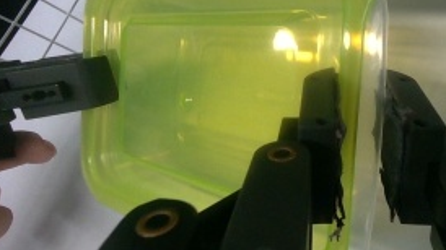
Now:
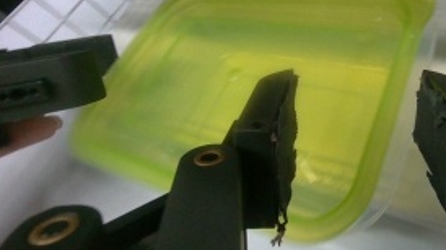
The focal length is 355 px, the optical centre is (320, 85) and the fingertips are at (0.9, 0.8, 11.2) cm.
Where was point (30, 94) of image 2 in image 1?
[49, 96]
